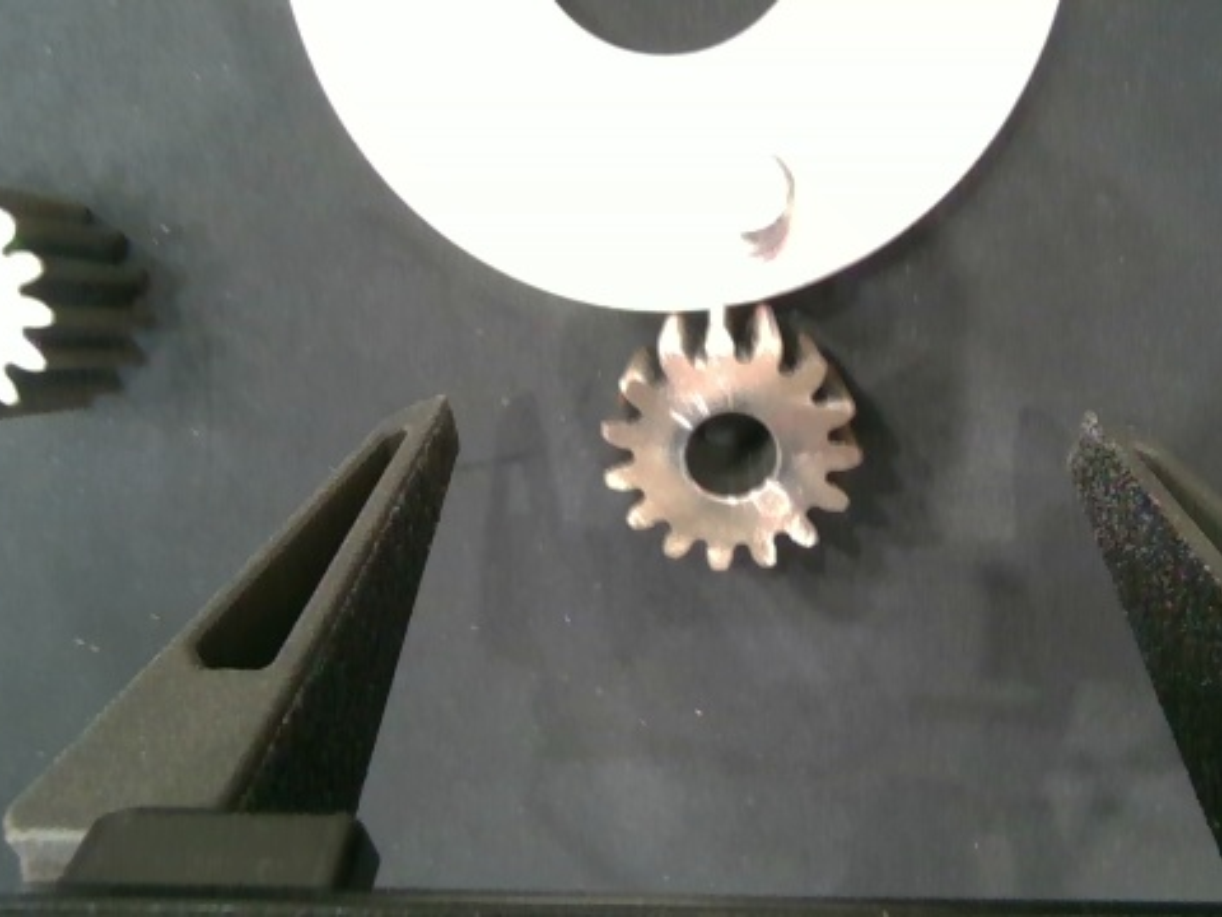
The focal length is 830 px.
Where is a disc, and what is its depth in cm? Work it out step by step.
Position in the image: (663, 182)
Opposite edges: (365, 155), (978, 155)
Span in pixels = 978 - 365 = 613 px
Actual span ≈ 10.7 cm
Depth = focal length · actual span / span in pixels = 830 · 10.7 / 613 = 14.5 cm
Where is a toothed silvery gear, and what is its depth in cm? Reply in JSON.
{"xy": [14, 289], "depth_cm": 13.6}
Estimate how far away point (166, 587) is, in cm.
16.9
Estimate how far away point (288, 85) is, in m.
0.152
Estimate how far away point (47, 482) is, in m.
0.167
